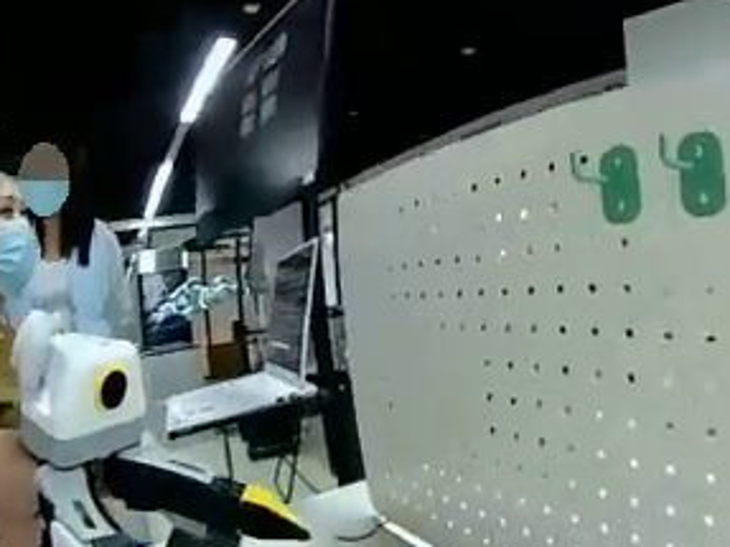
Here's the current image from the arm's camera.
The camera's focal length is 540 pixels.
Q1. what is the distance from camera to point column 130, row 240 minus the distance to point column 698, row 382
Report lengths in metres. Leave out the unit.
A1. 5.697

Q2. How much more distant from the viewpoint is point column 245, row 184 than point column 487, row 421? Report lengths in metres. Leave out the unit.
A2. 0.570

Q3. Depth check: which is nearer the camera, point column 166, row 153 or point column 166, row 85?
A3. point column 166, row 85

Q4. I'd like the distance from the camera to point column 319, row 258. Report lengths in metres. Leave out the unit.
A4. 0.930

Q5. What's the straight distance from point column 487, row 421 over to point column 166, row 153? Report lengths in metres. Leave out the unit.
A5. 4.867

